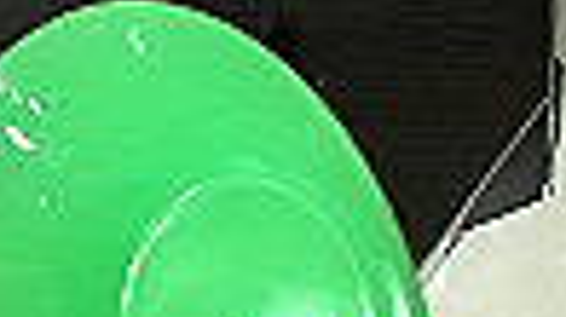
<question>Seen from the camera, which is farther off, the spot at pixel [297, 279] or the spot at pixel [459, 20]? Reply in plain English.</question>
<answer>My answer is the spot at pixel [459, 20].</answer>
<question>Distance between the spot at pixel [464, 279] and the spot at pixel [95, 60] please
Reply in plain English.</question>
<answer>About 61.6 centimetres, straight-line.</answer>
<question>Find the light green bowl. Give the pixel, then the depth in cm.</question>
<answer>[153, 244], 19.7 centimetres</answer>
